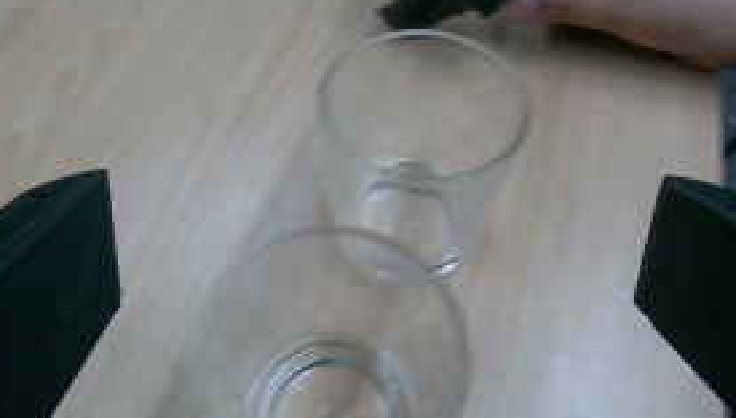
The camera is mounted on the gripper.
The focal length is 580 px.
I need the actual distance from the spot at x=568, y=162 to the spot at x=78, y=202, not the on-screen one. Tell me briefly.
The estimated distance from the spot at x=78, y=202 to the spot at x=568, y=162 is 26 cm.
What distance is the spot at x=568, y=162 from the camera at? Tell me briefly.
Looking through the camera, the spot at x=568, y=162 is about 30 cm away.
If I'm looking through this camera, how far away is the spot at x=330, y=336? Tell me briefly.
From where the picture was taken, the spot at x=330, y=336 is about 24 cm away.
Estimate the extra distance from the camera to the spot at x=386, y=103 compared with the spot at x=78, y=202. Tell me briefly.
The difference in camera distance, the spot at x=386, y=103 minus the spot at x=78, y=202, is 18 cm.
